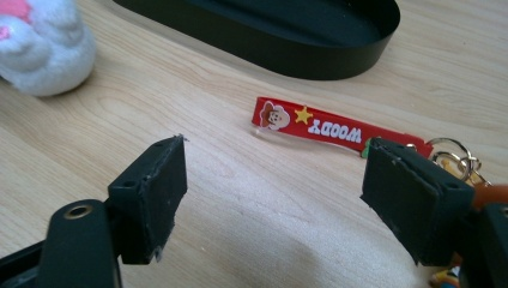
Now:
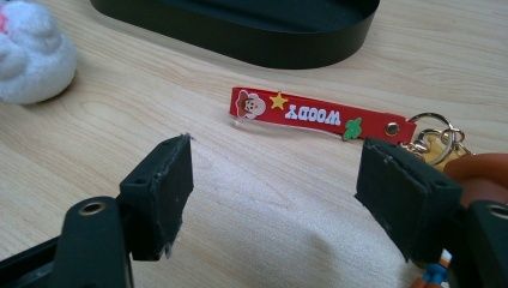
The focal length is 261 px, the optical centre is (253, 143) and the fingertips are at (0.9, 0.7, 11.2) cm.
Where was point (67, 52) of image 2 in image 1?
[88, 46]
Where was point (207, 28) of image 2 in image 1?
[230, 31]
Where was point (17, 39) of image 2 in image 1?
[41, 30]
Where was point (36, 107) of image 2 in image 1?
[52, 100]
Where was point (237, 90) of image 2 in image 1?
[262, 101]
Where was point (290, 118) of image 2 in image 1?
[313, 132]
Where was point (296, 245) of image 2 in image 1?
[318, 259]
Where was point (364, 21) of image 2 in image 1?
[384, 39]
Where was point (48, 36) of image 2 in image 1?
[72, 29]
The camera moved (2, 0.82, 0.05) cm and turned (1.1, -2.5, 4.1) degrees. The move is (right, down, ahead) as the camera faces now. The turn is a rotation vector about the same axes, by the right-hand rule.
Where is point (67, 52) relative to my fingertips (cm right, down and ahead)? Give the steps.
Same point in image 1: (88, 46)
Lens distortion: small
With the camera's turn undone = (88, 46) rotated by (-1.1, 2.5, -4.1) degrees = (98, 65)
Parallax in x = 98 - 67 = 31 px
Pixels from centre = 98 - 253 = -155 px
Depth = (focal length × move right - pixels from centre × move ahead) / parallax = (261 × 2 - (-155) × 0.05) / 31 = (522 - (-7.75)) / 31 = 529.75 / 31 = 17.1 cm
Right of the camera ≈ -12.3 cm
Down from the camera ≈ -6.1 cm
From the fingertips = (right, down, depth) - fingertips = (-12.3, -6.1, 17.1) - (0.9, 0.7, 11.2) = (-13.2, -6.8, 5.9) cm
Between the fingers? no
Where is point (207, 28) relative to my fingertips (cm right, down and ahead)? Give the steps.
Same point in image 1: (230, 31)
Lens distortion: small
With the camera's turn undone = (230, 31) rotated by (-1.1, 2.5, -4.1) degrees = (234, 39)
Parallax in x = 234 - 207 = 27 px
Pixels from centre = 234 - 253 = -19 px
Depth = (focal length × move right - pixels from centre × move ahead) / parallax = (261 × 2 - (-19) × 0.05) / 27 = (522 - (-0.95)) / 27 = 522.95 / 27 = 19.4 cm
Right of the camera = (x - centre x) × depth / focal length = (207 - 253) × 19.4 / 261 = -3.4 cm
Down from the camera = (y - centre y) × depth / focal length = (28 - 143) × 19.4 / 261 = -8.5 cm
From the fingertips = (right, down, depth) - fingertips = (-3.4, -8.5, 19.4) - (0.9, 0.7, 11.2) = (-4.3, -9.2, 8.2) cm
Between the fingers? no
